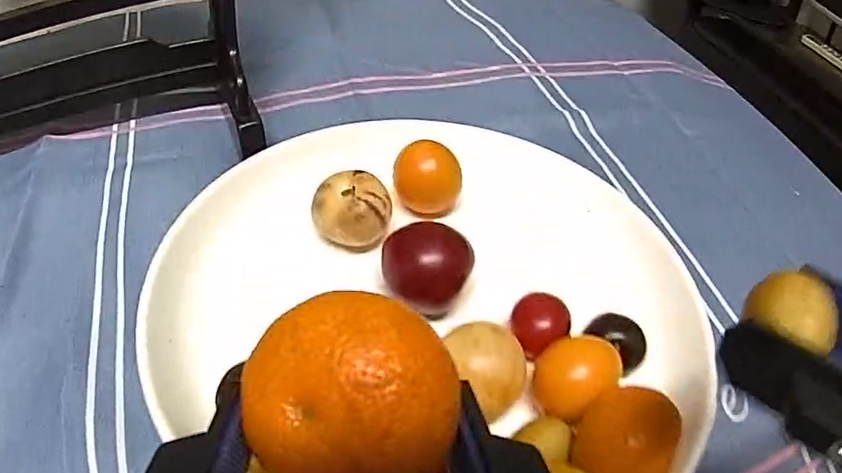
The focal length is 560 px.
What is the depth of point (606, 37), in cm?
45.3
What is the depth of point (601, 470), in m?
0.164
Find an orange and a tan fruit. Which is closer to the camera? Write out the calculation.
Orange: pixel (348, 386), depth ≈ 9.5 cm
Tan fruit: pixel (353, 205), depth ≈ 26.8 cm
Comparison: 9.5 < 26.8
Closer: orange
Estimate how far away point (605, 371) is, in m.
0.197
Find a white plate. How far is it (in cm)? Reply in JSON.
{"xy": [242, 254], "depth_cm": 27.1}
